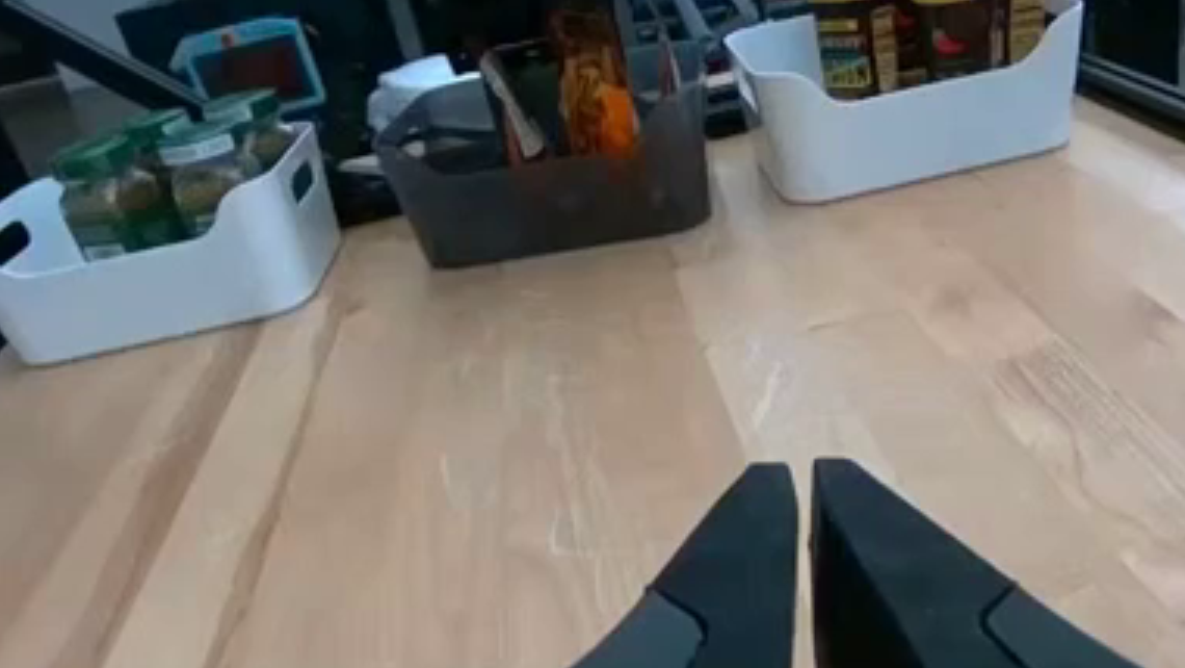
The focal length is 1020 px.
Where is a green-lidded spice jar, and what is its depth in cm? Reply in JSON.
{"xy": [116, 207], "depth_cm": 58.1}
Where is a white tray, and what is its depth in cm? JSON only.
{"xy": [977, 120], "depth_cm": 57.9}
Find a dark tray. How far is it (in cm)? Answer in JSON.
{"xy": [497, 213], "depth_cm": 59.1}
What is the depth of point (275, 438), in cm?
46.6
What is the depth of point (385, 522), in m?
0.391
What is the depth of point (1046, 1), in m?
0.606
